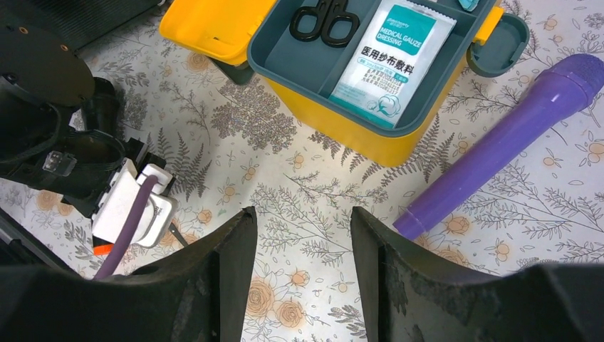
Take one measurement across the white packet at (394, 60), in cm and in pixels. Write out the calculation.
Actual span: about 5.7 cm
Opposite edges: (360, 42), (423, 76)
Span in pixels = sqrt((423 - 360)^2 + (76 - 42)^2) = 72 px
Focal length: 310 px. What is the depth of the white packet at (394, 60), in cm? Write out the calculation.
Depth = focal length * actual span / span in pixels = 310 * 5.7 / 72 = 24.5 cm
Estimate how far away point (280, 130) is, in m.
0.378
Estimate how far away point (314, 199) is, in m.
0.350
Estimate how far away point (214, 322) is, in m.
0.081
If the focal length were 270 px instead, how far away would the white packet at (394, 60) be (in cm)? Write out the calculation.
Depth = focal length * actual span / span in pixels = 270 * 5.7 / 72 = 21.4 cm
